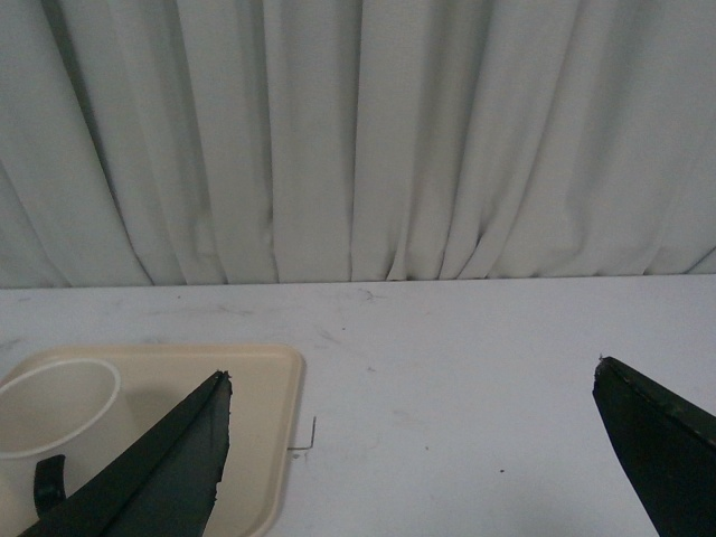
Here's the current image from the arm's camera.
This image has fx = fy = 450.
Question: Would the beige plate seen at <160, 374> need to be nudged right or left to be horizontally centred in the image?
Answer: right

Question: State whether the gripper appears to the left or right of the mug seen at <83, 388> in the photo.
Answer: right

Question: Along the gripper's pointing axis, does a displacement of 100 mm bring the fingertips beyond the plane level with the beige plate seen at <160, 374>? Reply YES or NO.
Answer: NO

